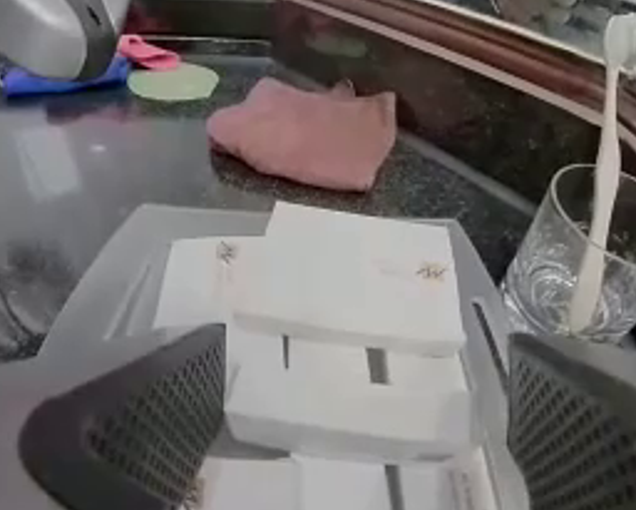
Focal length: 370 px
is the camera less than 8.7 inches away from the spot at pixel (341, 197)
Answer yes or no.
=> No.
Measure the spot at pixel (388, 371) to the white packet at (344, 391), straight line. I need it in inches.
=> Approx. 0.7 inches.
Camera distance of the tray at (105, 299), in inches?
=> Approx. 6.6 inches.
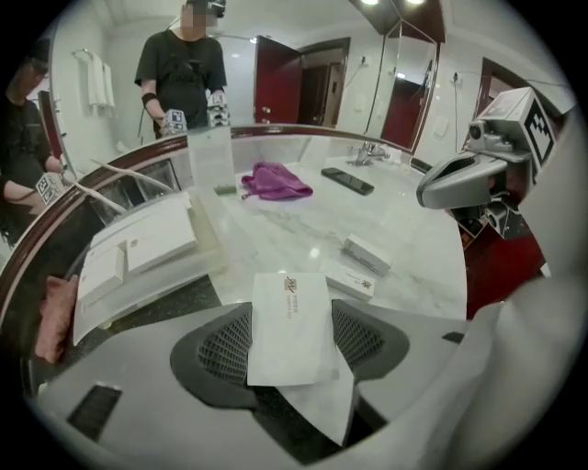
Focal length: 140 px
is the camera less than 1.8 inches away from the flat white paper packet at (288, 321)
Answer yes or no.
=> No.
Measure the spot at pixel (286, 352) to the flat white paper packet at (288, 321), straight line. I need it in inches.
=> Approx. 1.0 inches.
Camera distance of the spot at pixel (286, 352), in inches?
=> Approx. 3.5 inches.
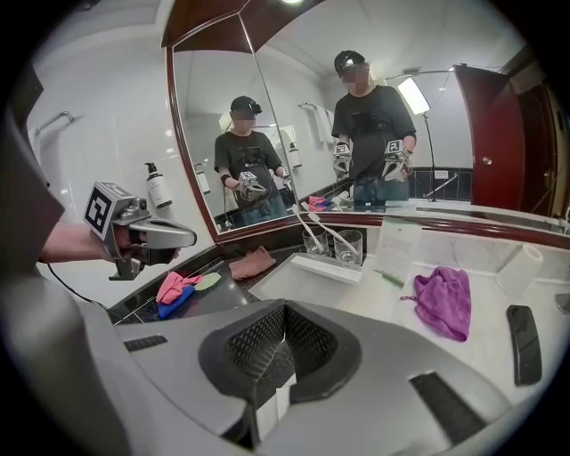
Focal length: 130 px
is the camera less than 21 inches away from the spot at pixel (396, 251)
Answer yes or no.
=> Yes.
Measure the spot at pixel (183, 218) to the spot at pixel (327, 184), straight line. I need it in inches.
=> Approx. 46.5 inches.
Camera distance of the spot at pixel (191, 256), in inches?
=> Approx. 19.3 inches.
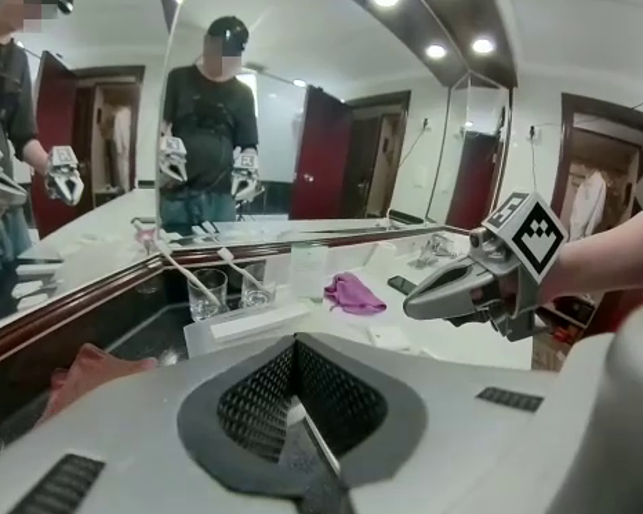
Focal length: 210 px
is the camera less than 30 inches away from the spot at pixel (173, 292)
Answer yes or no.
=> Yes.
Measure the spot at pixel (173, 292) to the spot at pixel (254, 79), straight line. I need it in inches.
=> Approx. 85.1 inches.
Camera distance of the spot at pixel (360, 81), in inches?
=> Approx. 68.1 inches.
